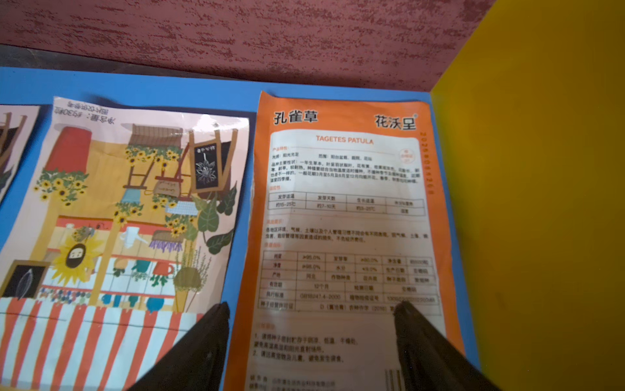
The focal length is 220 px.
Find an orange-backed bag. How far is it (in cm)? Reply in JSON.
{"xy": [350, 245], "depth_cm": 11.6}
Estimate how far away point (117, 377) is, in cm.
9.4
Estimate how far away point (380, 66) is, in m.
0.313
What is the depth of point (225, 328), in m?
0.094
